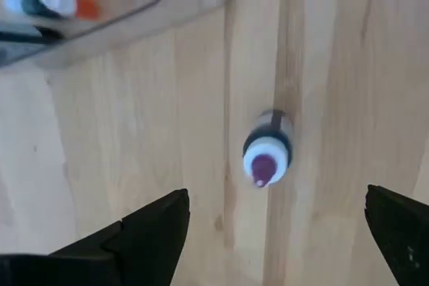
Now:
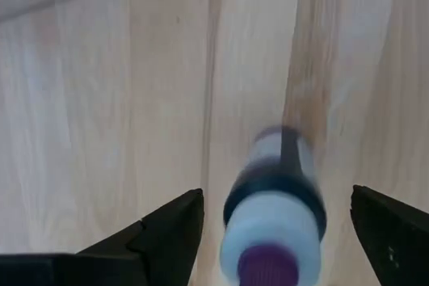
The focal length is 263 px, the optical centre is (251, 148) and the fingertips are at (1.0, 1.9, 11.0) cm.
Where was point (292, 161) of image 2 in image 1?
[277, 127]
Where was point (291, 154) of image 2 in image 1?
[277, 124]
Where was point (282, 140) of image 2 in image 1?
[272, 115]
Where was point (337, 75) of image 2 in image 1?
[305, 77]
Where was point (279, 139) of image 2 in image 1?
[271, 115]
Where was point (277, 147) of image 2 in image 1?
[269, 119]
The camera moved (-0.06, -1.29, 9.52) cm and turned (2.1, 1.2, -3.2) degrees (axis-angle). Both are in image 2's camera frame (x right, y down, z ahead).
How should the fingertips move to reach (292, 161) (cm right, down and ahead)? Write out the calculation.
In image 1: (277, 127)
Lens distortion: small
With the camera's turn undone = (277, 127) rotated by (-2.1, -1.2, 3.2) degrees = (272, 138)
Shift in y = 138 − 161 = -23 px
Pixels from centre = 138 − 148 = -10 px
Depth = (focal length × move down − pixels from centre × move ahead) / shift = (263 × (-1.29) − (-10) × 9.52) / (-23) = (-339.27 − (-95.2)) / (-23) = -244.07 / (-23) = 10.6 cm
Right of the camera = (x − centre x) × depth / focal length = (292 − 251) × 10.6 / 263 = 1.7 cm
Down from the camera = (y − centre y) × depth / focal length = (161 − 148) × 10.6 / 263 = 0.5 cm
Offset = (right, down, depth) − fingertips = (1.7, 0.5, 10.6) − (1.0, 1.9, 11.0) = (0.7, -1.4, -0.4) cm
If I closed now, would that point be between the fingertips? maybe
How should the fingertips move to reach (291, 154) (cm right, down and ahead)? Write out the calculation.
In image 1: (277, 124)
Lens distortion: small
With the camera's turn undone = (277, 124) rotated by (-2.1, -1.2, 3.2) degrees = (272, 135)
Shift in x = 272 − 291 = -19 px
Pixels from centre = 272 − 251 = 21 px
Depth = (focal length × move right − pixels from centre × move ahead) / shift = (263 × (-0.06) − 21 × 9.52) / (-19) = (-15.78 − 199.92) / (-19) = -215.7 / (-19) = 11.4 cm
Right of the camera = (x − centre x) × depth / focal length = (291 − 251) × 11.4 / 263 = 1.7 cm
Down from the camera = (y − centre y) × depth / focal length = (154 − 148) × 11.4 / 263 = 0.3 cm
Offset = (right, down, depth) − fingertips = (1.7, 0.3, 11.4) − (1.0, 1.9, 11.0) = (0.7, -1.6, 0.4) cm
If I closed now, would that point be between the fingertips? maybe
